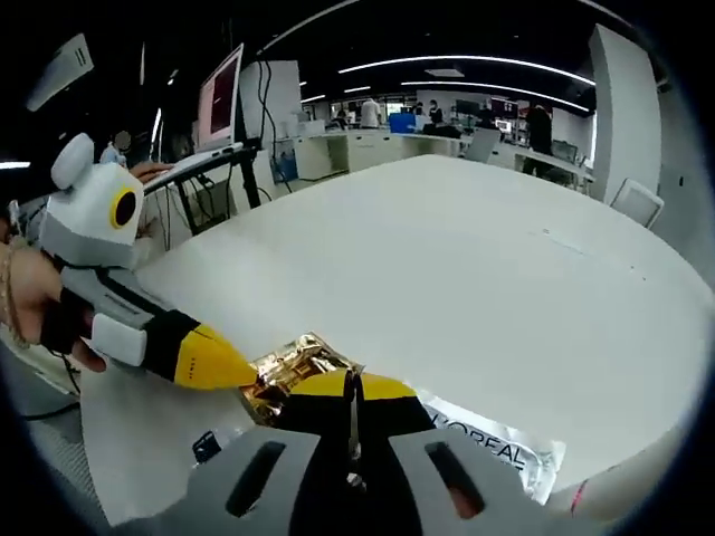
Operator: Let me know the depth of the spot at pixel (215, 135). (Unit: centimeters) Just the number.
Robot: 43.9
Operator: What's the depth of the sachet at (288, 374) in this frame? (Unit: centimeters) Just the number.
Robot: 13.5
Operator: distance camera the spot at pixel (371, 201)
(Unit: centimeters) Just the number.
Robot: 40.1
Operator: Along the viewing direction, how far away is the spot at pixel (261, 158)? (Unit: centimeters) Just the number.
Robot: 175.8
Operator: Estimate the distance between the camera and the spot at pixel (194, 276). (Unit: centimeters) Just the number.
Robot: 25.1
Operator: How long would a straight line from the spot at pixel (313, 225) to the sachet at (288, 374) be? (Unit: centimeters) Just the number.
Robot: 24.2
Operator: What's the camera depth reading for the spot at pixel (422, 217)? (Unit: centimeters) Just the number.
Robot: 33.3
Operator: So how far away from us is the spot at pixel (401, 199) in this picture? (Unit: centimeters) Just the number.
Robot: 40.6
